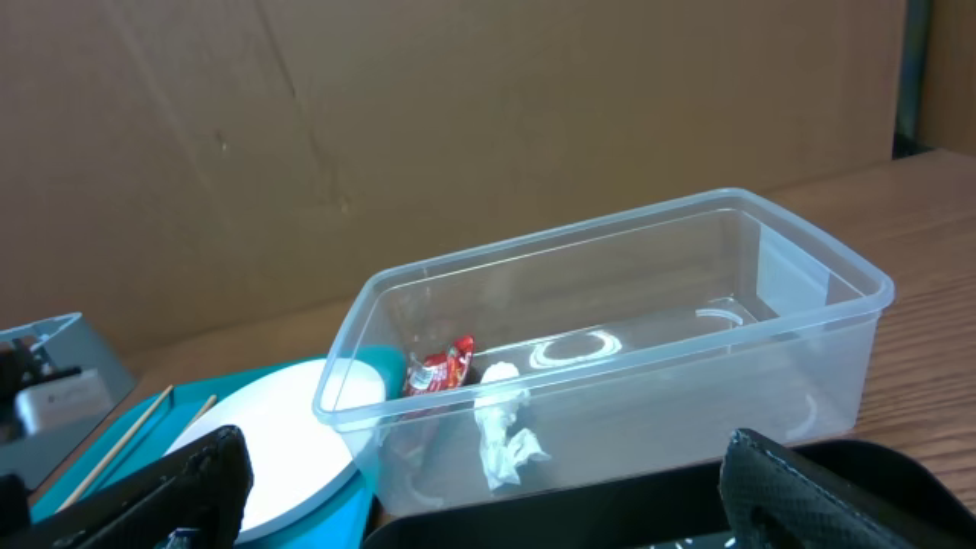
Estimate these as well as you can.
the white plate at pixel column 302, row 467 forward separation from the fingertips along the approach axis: 7.9 inches
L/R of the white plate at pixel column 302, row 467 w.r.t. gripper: left
